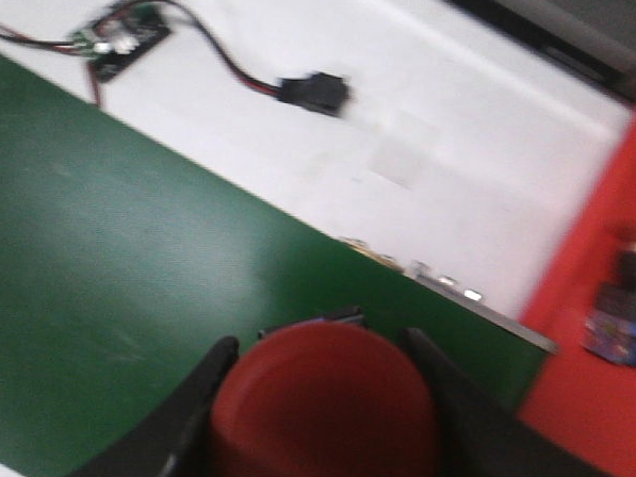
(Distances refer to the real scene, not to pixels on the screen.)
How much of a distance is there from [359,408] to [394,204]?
0.739 feet

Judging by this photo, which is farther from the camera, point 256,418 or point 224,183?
point 224,183

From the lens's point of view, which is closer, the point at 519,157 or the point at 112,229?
the point at 112,229

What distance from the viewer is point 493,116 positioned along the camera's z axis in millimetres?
305

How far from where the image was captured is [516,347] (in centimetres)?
22.8

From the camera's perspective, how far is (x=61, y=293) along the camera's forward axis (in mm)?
225

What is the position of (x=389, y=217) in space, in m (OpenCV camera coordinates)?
(0.040, -0.012, 0.297)

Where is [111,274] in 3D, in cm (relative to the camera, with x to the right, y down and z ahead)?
(-8.9, 1.5, 22.6)

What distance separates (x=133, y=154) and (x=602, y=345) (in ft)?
0.816

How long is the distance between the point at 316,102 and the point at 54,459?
0.211m

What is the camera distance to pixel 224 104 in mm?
296

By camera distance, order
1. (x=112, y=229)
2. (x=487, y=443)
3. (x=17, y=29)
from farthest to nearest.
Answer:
(x=17, y=29), (x=112, y=229), (x=487, y=443)

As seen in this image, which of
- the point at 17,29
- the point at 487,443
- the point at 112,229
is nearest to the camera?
the point at 487,443

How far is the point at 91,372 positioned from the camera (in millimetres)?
224

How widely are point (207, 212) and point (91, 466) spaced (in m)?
0.165

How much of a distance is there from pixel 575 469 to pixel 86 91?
0.977ft

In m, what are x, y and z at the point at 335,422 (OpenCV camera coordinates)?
(0.003, 0.028, 0.079)

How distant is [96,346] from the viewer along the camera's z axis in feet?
0.736

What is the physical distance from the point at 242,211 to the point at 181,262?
3.4 centimetres

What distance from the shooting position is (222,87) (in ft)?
0.975

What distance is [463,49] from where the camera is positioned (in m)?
0.309

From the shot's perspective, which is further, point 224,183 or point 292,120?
point 292,120

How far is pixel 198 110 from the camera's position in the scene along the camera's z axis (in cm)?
29.5
